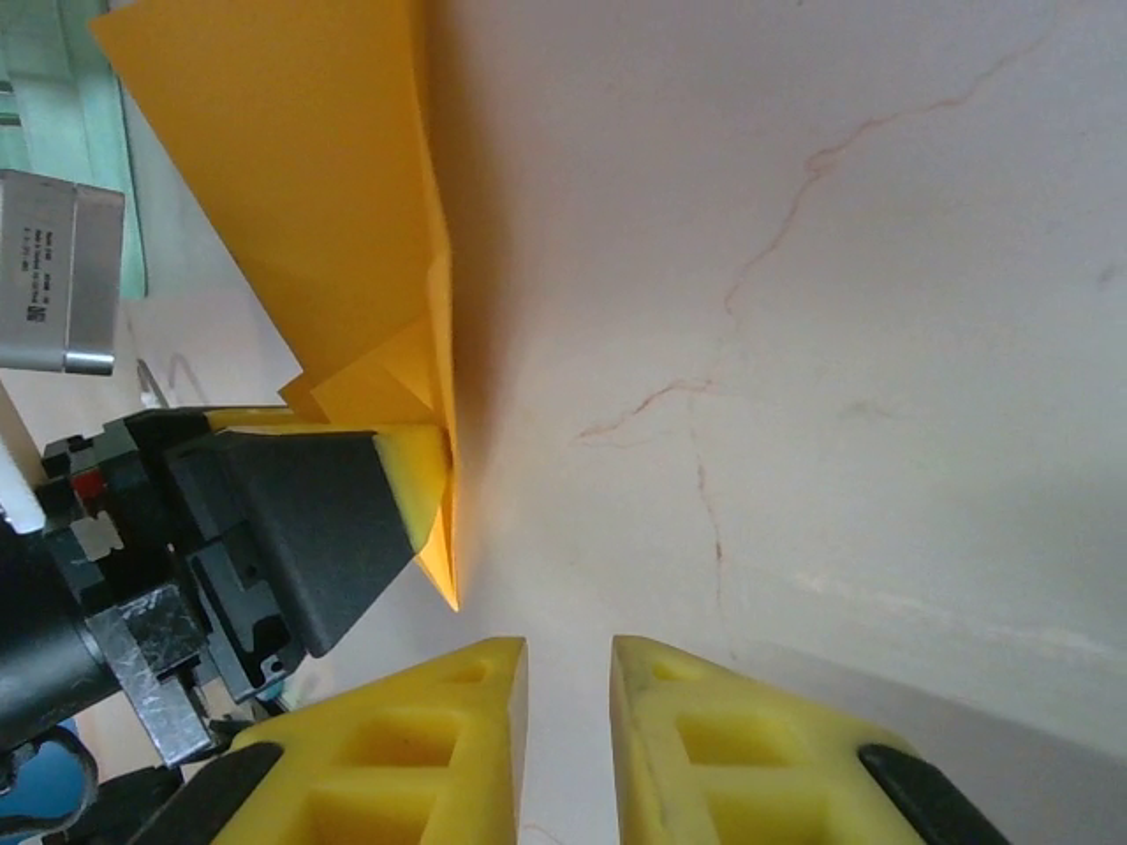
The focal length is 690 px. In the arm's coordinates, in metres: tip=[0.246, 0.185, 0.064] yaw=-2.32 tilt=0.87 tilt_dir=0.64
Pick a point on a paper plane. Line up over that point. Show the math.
Paper plane: pixel (302, 194)
Where the gripper would land: (795, 543)
Offset right in the image ≈ -0.143 m
Offset up in the image ≈ 0.061 m
Image right, in the arm's axes = (cos(yaw), sin(yaw)) = (cos(-2.32), sin(-2.32)) = (-0.681, -0.732)
Image up, in the arm's axes = (-sin(yaw), cos(yaw)) = (0.732, -0.681)
Move = offset right × image right + offset up × image up = -0.143 × (-0.681, -0.732) + 0.061 × (0.732, -0.681) = (0.142, 0.063) m
New position = tip + move = (0.246, 0.185) + (0.142, 0.063) = (0.388, 0.248) m
Length of the move = √(0.142² + 0.063²) = 0.155 m
Lined up before the move (within 0.02 m)? 0.155 ≥ 0.02, so no
